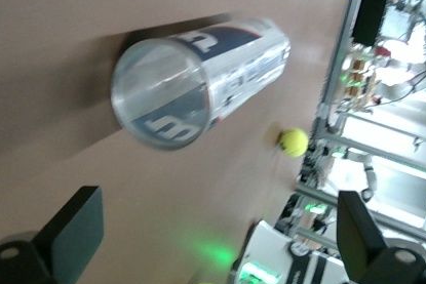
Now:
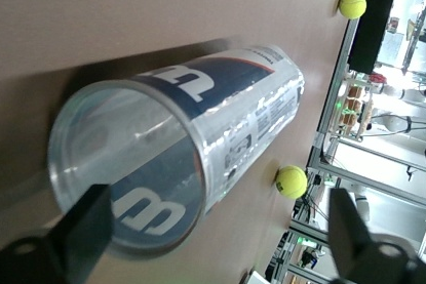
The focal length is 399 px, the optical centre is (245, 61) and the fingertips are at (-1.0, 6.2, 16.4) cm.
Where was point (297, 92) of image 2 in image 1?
[281, 53]
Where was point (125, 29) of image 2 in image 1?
[156, 6]
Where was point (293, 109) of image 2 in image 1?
[278, 65]
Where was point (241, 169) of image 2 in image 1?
[235, 100]
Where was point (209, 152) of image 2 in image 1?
[212, 82]
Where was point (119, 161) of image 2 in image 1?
[155, 96]
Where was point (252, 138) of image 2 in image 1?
[243, 79]
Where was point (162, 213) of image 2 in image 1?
[184, 131]
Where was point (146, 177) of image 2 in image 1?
[172, 107]
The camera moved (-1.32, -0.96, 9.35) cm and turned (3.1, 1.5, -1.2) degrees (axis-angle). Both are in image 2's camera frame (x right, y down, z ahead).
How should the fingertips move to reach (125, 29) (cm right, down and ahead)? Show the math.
Match in image 1: (156, 6)
Lens distortion: small
Corrected for the turn = (156, 6) rotated by (-3.1, -1.5, 1.2) degrees = (146, 26)
Parallax in x = 146 − 125 = 21 px
Pixels from centre = 146 − 245 = -99 px
Depth = (focal length × move right − pixels from centre × move ahead) ÷ parallax = (399 × (-1.32) − (-99) × 9.35) ÷ 21 = (-526.68 − (-925.65)) ÷ 21 = 398.97 ÷ 21 = 19.0 cm
Right of the camera = (x − centre x) × depth ÷ focal length = (125 − 245) × 19.0 ÷ 399 = -5.7 cm
Down from the camera = (y − centre y) × depth ÷ focal length = (29 − 61) × 19.0 ÷ 399 = -1.5 cm
Offset = (right, down, depth) − fingertips = (-5.7, -1.5, 19.0) − (-1.0, 6.2, 16.4) = (-4.7, -7.7, 2.6) cm
Between the fingers? no
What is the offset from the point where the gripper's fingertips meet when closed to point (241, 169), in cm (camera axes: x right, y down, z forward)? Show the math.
Match in image 1: (235, 100)
Lens distortion: small
Corrected for the turn = (235, 100) rotated by (-3.1, -1.5, 1.2) degrees = (223, 122)
Parallax in y = 122 − 169 = -47 px
Pixels from centre = 122 − 61 = 61 px
Depth = (focal length × move down − pixels from centre × move ahead) ÷ parallax = (399 × (-0.96) − 61 × 9.35) ÷ (-47) = (-383.04 − 570.35) ÷ (-47) = -953.39 ÷ (-47) = 20.3 cm
Right of the camera = (x − centre x) × depth ÷ focal length = (241 − 245) × 20.3 ÷ 399 = -0.2 cm
Down from the camera = (y − centre y) × depth ÷ focal length = (169 − 61) × 20.3 ÷ 399 = 5.5 cm
Offset = (right, down, depth) − fingertips = (-0.2, 5.5, 20.3) − (-1.0, 6.2, 16.4) = (0.8, -0.7, 3.9) cm
Between the fingers? no
